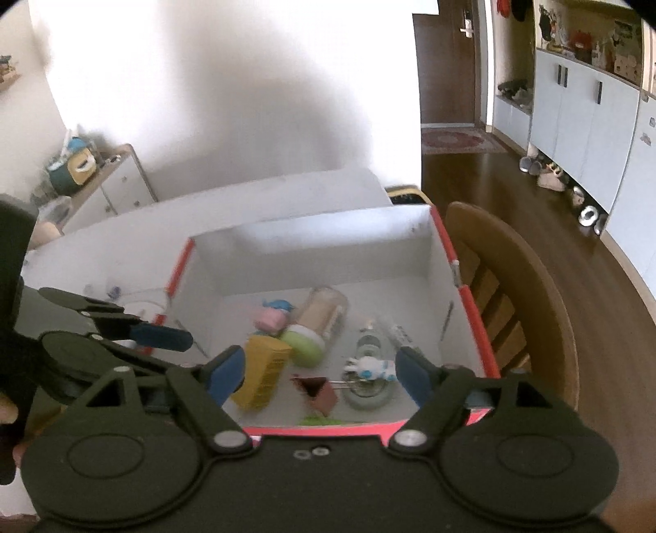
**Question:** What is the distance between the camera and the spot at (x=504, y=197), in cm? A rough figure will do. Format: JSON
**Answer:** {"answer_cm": 165}

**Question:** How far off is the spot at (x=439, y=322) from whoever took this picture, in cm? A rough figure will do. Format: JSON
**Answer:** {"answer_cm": 29}

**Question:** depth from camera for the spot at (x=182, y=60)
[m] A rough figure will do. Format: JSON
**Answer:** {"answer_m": 0.85}

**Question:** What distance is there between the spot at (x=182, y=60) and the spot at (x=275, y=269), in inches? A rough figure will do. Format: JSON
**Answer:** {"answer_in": 42}

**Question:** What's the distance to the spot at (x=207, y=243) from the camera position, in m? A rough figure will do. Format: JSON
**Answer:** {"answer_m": 0.33}

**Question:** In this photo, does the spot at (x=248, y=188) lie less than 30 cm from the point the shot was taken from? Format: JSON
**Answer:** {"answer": false}

